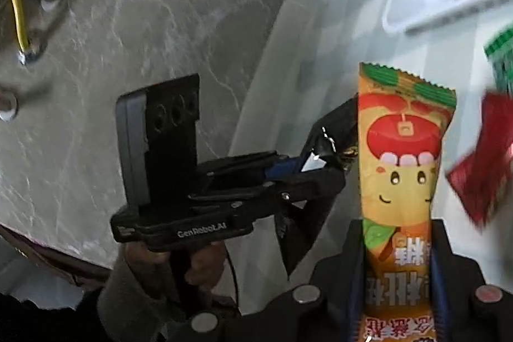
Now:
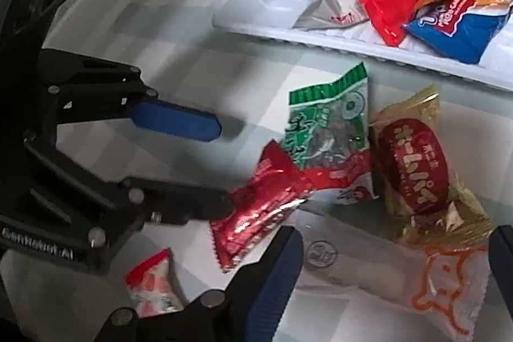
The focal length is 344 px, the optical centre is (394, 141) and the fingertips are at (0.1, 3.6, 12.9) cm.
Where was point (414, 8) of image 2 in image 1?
out of view
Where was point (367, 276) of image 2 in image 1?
out of view
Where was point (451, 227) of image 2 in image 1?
out of view
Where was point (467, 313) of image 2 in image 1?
out of view
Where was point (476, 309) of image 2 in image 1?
out of view
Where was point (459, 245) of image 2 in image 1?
out of view
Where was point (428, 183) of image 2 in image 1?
out of view
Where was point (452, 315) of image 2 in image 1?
out of view
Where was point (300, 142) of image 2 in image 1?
[512, 80]
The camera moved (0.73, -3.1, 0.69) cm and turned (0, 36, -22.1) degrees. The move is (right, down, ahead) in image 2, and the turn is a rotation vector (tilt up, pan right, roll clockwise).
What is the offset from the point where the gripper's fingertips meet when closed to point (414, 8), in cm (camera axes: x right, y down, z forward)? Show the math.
In image 1: out of view, so can't triangulate
Depth by eye: about 21.5 cm
Right of the camera: about 1.3 cm
Down from the camera: about -8.7 cm
Offset = (right, down, depth) - fingertips = (1.3, -8.7, 21.5) - (0.1, 3.6, 12.9) = (1.2, -12.3, 8.6) cm
Between the fingers? no
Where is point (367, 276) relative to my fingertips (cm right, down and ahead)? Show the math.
In image 1: out of view, so can't triangulate
Depth by eye: about 16.1 cm
Right of the camera: about -1.3 cm
Down from the camera: about 6.7 cm
Offset = (right, down, depth) - fingertips = (-1.3, 6.7, 16.1) - (0.1, 3.6, 12.9) = (-1.4, 3.1, 3.2) cm
Between the fingers? no
